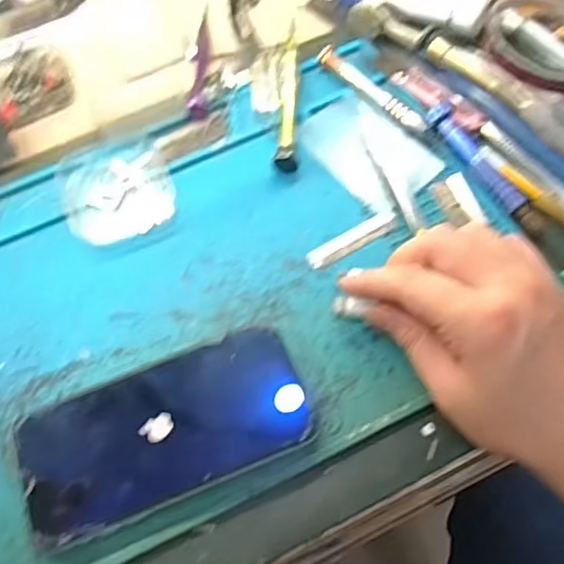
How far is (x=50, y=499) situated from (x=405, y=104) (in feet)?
1.009

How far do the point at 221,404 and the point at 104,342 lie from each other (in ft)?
0.269

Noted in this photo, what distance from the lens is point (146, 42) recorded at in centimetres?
46.8

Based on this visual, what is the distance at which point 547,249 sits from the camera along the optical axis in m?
0.351

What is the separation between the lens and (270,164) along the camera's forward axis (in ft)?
1.261

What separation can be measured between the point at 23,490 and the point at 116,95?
0.276 m

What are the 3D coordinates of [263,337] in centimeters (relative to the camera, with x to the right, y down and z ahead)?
(-0.9, 3.0, 32.0)

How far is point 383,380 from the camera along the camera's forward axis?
31.5cm

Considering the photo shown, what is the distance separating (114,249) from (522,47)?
303 millimetres

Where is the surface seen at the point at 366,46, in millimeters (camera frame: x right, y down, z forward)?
(58, -157, 431)

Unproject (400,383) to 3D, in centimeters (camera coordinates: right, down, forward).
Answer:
(6.2, 5.4, 31.3)

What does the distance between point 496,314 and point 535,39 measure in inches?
9.85

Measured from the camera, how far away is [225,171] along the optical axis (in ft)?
1.261

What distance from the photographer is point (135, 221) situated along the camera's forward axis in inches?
14.82

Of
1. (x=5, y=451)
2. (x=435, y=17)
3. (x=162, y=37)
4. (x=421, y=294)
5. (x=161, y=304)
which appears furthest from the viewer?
(x=162, y=37)

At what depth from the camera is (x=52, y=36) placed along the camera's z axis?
1.503 feet

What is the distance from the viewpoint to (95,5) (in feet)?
1.571

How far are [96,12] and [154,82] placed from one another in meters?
0.079

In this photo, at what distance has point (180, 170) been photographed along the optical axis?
0.382m

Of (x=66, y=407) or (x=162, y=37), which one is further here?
(x=162, y=37)

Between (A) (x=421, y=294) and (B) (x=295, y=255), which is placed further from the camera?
(B) (x=295, y=255)

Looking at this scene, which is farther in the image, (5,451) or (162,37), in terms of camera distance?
(162,37)

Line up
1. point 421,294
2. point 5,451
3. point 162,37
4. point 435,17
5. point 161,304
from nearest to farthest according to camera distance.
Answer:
point 421,294, point 5,451, point 161,304, point 435,17, point 162,37
